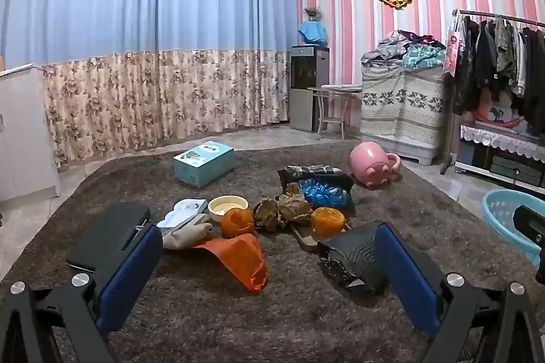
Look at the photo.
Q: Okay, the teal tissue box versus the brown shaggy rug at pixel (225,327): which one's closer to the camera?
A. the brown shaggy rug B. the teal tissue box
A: A
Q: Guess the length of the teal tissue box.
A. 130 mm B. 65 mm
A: A
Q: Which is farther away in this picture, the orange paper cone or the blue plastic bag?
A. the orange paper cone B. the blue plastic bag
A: B
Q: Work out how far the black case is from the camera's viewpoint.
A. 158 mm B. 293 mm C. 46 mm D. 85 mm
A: B
